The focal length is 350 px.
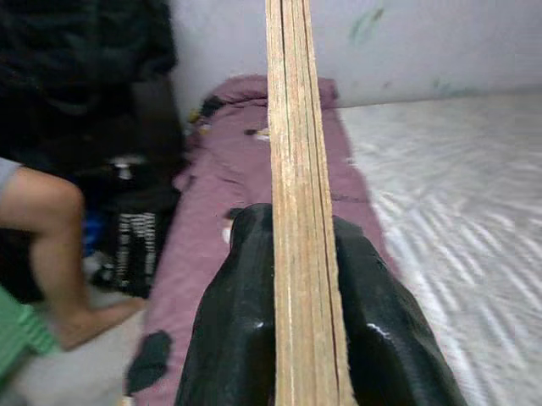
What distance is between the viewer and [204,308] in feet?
0.223

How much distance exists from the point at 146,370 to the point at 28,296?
657 millimetres

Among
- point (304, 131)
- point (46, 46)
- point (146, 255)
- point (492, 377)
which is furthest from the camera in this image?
point (146, 255)

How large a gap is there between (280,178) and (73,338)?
3.558 feet

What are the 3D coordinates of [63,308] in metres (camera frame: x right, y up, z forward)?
(-0.534, -0.274, 0.883)

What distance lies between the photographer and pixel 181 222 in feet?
2.490

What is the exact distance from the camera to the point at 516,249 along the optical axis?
0.609 metres

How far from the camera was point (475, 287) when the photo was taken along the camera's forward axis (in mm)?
546

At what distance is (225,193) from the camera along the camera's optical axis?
2.678 feet

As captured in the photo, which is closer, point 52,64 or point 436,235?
point 436,235

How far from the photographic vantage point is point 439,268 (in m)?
0.586

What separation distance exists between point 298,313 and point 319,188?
0.089ft

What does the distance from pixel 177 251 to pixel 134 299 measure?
53.6 centimetres

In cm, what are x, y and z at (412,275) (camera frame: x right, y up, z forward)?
(23.9, -12.5, 57.9)

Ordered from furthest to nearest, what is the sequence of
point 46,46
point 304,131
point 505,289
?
point 46,46, point 505,289, point 304,131

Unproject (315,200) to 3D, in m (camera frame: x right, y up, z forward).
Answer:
(0.009, 0.000, 0.072)

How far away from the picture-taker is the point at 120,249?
1.031 m

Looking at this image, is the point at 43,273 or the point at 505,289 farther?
the point at 43,273

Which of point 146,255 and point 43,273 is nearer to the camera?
point 43,273

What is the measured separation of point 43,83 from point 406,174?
92.0cm

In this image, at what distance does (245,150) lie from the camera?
97.3cm

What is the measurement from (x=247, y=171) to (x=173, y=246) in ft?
0.933

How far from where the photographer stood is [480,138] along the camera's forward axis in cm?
98.0
